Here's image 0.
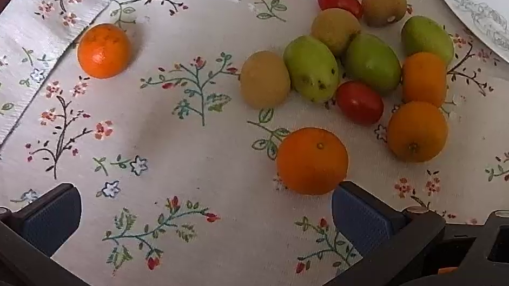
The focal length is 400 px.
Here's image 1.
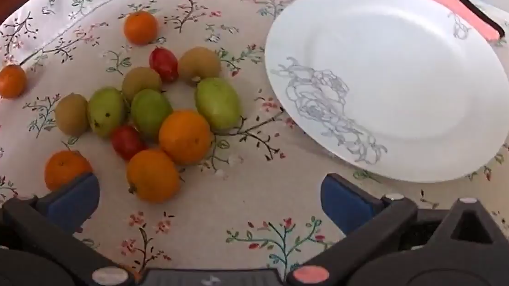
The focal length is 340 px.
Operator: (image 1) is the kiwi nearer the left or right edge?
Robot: left
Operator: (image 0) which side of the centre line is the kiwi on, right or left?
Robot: right
